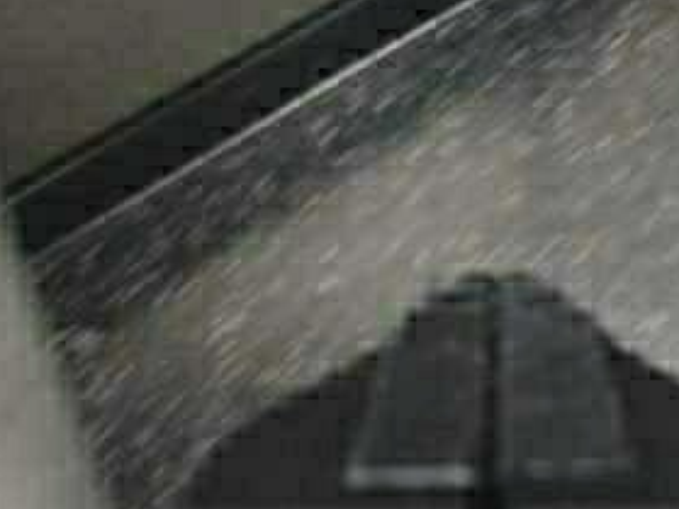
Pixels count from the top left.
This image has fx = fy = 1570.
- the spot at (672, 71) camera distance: 1.31 meters
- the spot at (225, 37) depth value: 1.37 meters
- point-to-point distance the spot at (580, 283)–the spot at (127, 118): 0.42 meters
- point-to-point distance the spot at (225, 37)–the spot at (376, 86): 0.14 meters
